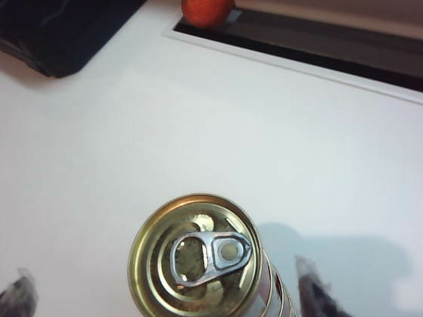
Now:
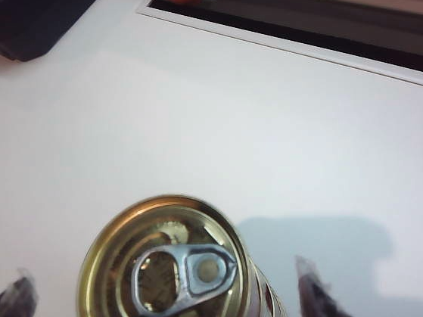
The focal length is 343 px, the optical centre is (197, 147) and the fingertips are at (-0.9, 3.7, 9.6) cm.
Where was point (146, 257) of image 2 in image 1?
[181, 241]
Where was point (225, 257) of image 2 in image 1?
[243, 241]
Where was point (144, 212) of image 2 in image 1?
[180, 207]
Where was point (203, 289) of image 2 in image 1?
[226, 265]
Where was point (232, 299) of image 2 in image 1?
[248, 273]
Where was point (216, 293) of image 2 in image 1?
[235, 267]
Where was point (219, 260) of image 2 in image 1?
[238, 244]
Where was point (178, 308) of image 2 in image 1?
[206, 278]
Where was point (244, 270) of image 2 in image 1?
[257, 251]
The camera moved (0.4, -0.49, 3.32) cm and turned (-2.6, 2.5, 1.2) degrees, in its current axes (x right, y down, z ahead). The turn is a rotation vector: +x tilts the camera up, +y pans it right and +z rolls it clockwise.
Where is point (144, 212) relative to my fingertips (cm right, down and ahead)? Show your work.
Same point in image 1: (180, 207)
Lens distortion: small
Without the rotation = (180, 207) rotated by (2.6, -2.5, -1.2) degrees = (166, 192)
Disparity in x = 166 − 144 = 22 px
Pixels from centre = 166 − 197 = -31 px
Depth = (focal length × move right − pixels from centre × move ahead) / disparity = (343 × 0.4 − (-31) × 3.32) / 22 = (137.2 − (-102.92)) / 22 = 240.12 / 22 = 10.9 cm
Right of the camera = (x − centre x) × depth / focal length = (144 − 197) × 10.9 / 343 = -1.7 cm
Down from the camera = (y − centre y) × depth / focal length = (212 − 147) × 10.9 / 343 = 2.1 cm
From the fingertips = (right, down, depth) − fingertips = (-1.7, 2.1, 10.9) − (-0.9, 3.7, 9.6) = (-0.8, -1.6, 1.3) cm
Is that point where the fingertips would close? no
